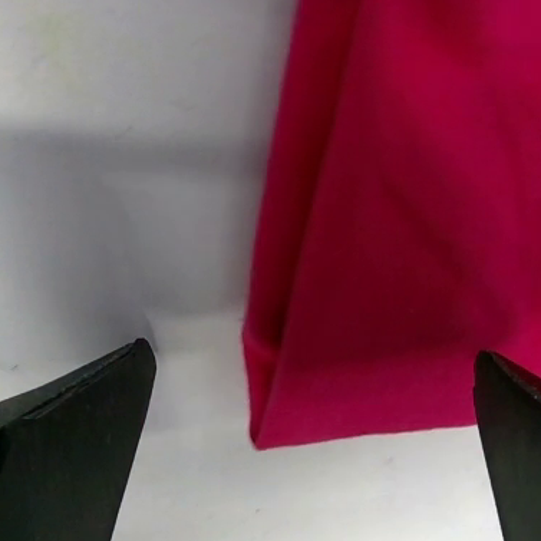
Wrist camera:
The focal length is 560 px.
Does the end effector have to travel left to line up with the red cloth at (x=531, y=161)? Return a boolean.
False
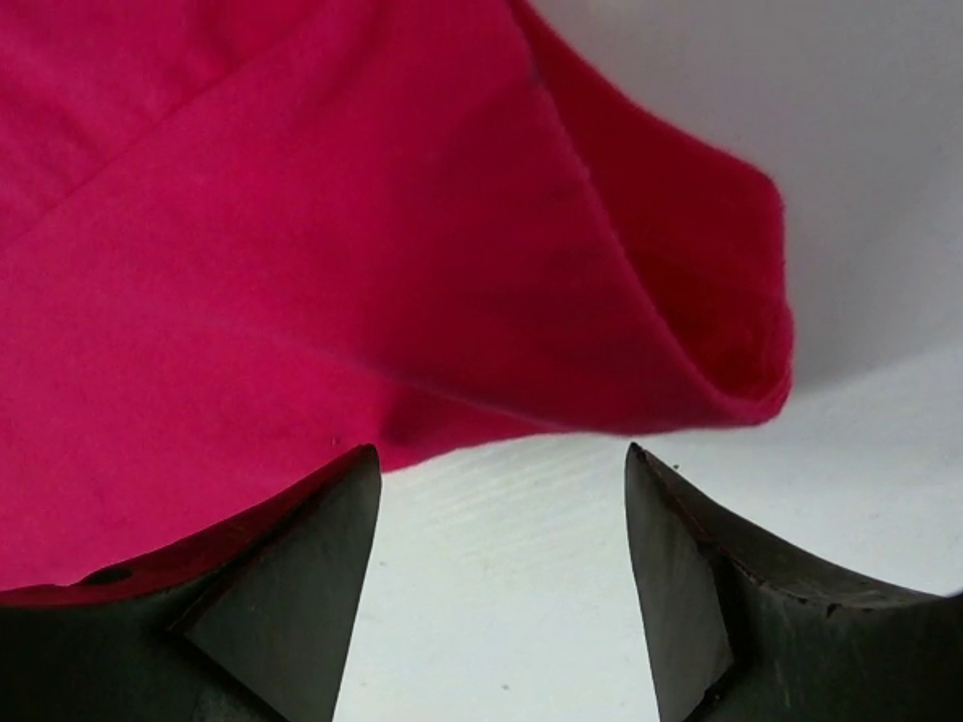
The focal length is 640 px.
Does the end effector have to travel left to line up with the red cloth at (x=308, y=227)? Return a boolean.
True
